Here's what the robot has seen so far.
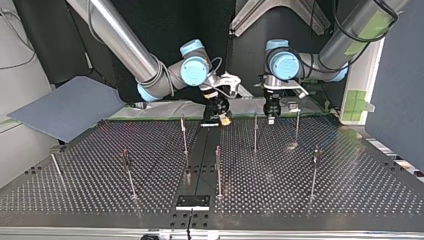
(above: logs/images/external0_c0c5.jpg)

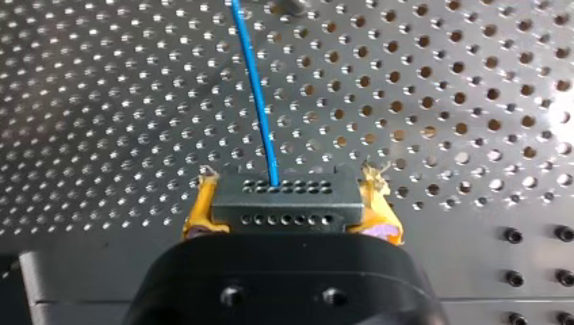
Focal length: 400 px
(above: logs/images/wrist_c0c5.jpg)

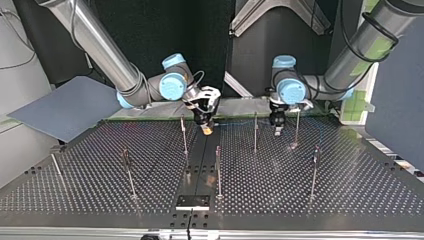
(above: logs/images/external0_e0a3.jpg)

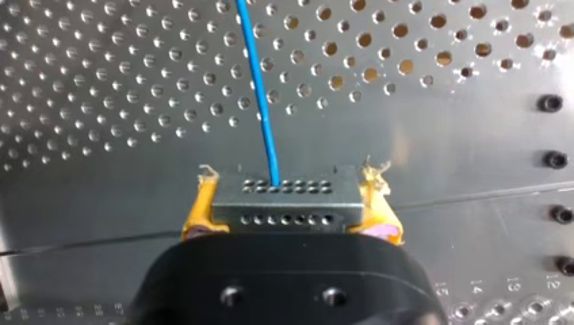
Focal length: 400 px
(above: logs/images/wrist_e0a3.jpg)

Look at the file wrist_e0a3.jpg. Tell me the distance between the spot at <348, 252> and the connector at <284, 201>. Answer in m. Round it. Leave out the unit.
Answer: 0.03
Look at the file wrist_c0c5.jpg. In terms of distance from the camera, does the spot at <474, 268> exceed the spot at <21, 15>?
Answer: no
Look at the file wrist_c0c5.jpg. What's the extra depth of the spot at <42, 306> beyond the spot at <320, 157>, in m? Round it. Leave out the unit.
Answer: 0.09
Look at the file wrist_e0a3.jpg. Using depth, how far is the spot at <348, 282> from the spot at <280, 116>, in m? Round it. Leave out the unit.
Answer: 0.19
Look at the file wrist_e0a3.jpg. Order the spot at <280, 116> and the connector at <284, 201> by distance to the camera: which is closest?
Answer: connector at <284, 201>
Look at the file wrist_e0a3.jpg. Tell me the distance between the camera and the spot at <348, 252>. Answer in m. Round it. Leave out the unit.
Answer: 0.08
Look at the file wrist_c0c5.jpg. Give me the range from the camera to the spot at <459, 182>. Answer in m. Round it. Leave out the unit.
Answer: 0.28
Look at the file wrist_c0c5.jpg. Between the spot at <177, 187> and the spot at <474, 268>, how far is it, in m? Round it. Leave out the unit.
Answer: 0.23
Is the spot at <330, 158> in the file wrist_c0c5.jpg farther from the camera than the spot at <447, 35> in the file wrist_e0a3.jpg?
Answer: yes
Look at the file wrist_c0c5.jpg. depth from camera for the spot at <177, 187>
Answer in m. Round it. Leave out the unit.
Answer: 0.33
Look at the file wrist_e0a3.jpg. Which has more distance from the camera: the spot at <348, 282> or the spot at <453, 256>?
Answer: spot at <453, 256>
